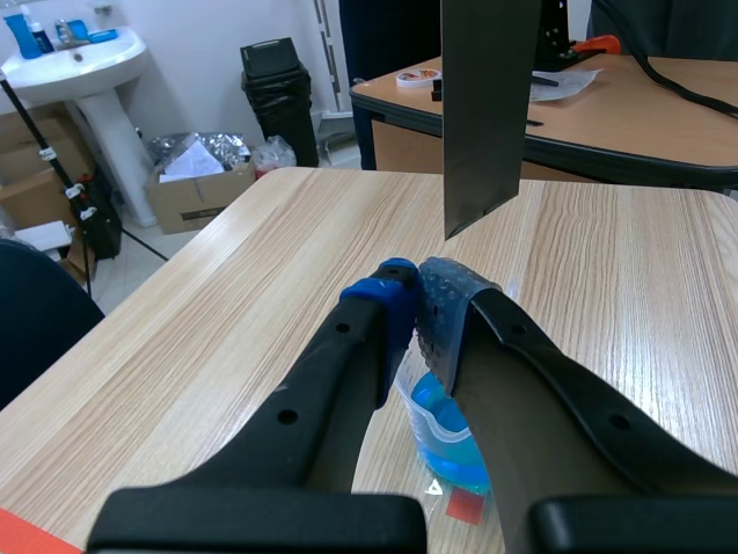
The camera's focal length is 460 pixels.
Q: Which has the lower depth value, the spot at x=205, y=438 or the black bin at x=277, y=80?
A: the spot at x=205, y=438
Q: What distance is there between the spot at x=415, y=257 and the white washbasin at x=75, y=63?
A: 2086 mm
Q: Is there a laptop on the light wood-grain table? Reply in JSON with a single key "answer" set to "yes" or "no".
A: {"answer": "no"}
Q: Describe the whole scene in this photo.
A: A black gripper with blue-tipped fingers is held over a light wood-grain table, with a clear container holding something blue just behind and below the fingertips. Another table with a brown top and dark edge stands behind it. In the background on the left are a white washbasin, a black bin and some cardboard boxes.
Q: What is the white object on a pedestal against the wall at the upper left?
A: It is a washbasin.
